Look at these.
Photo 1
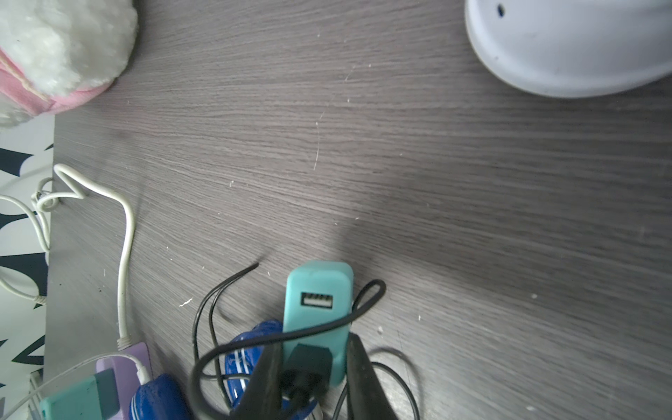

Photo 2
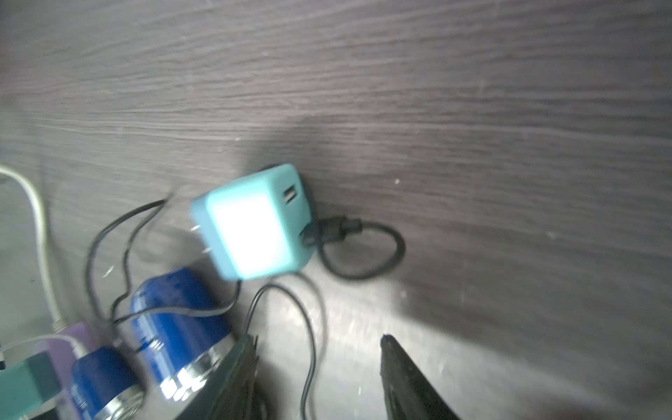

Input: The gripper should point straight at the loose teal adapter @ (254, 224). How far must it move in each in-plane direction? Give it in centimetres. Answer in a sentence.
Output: Aligning the claw with the loose teal adapter @ (254, 224) in the gripper's own frame takes 2.9 cm left and 4.1 cm up.
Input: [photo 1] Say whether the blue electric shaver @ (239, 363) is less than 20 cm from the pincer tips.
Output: yes
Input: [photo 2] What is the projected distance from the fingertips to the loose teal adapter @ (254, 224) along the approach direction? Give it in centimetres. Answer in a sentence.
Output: Depth-wise, along the approach, the loose teal adapter @ (254, 224) lies in front of the fingers by 2.0 cm.
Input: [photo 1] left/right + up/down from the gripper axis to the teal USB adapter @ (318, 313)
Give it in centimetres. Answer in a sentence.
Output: Depth aside, aligning with the teal USB adapter @ (318, 313) needs a move of 0.3 cm left and 1.5 cm up.
